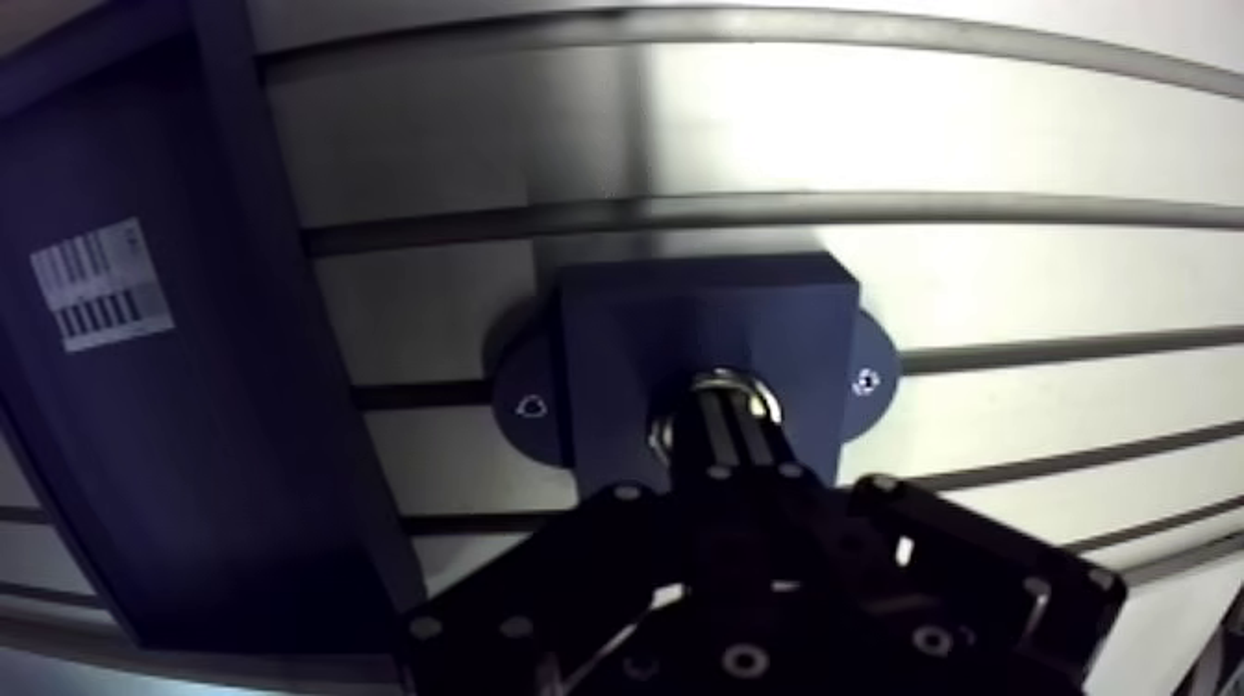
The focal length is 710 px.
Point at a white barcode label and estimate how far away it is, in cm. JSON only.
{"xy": [104, 280], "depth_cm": 17.8}
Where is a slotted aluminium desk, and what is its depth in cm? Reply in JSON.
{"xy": [741, 147], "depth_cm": 17.6}
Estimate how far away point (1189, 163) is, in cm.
17.4
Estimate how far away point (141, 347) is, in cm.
18.9
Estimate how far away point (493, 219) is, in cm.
18.8
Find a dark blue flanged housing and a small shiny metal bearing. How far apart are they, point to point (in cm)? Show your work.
Dark blue flanged housing: at (619, 343), depth ≈ 17.5 cm
Small shiny metal bearing: at (733, 385), depth ≈ 17.5 cm
Offset in the image plane ≈ 3.1 cm
Depth offset = 17.5 − 17.5 = 0.0 cm
Straight-line distance = √(offset in the image plane² + depth offset²) = √(3.1² + 0.0²) = 3.1 cm
